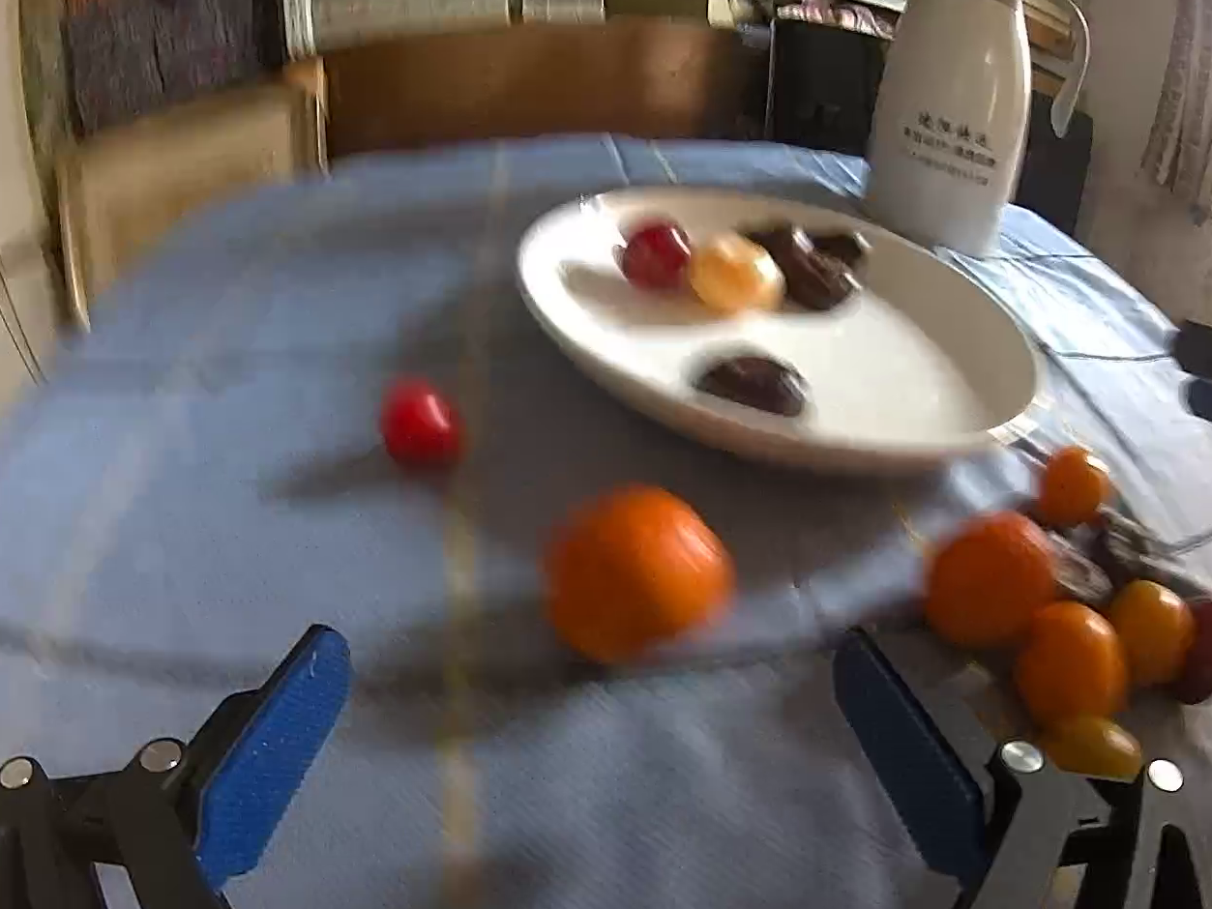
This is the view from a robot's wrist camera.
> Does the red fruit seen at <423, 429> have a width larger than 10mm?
Yep
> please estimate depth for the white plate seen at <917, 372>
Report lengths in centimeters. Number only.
25.9
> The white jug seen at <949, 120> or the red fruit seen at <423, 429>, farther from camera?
white jug
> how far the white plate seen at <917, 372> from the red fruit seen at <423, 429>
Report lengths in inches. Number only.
9.0
